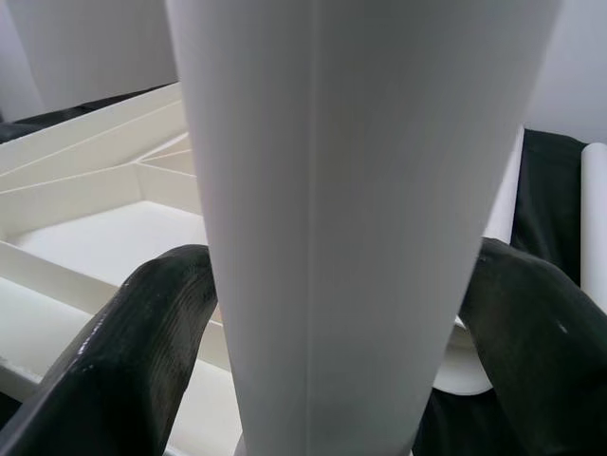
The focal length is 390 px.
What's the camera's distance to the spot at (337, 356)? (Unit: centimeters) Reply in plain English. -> Looks like 6.0 cm.
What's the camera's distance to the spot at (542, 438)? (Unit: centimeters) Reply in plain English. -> Looks like 6.1 cm.
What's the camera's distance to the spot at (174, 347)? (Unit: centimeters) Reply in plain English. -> Looks like 6.3 cm.
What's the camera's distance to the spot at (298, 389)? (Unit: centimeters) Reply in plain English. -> Looks like 6.5 cm.
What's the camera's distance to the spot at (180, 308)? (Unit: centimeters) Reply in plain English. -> Looks like 6.7 cm.
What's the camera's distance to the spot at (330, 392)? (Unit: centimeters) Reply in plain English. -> Looks like 6.4 cm.
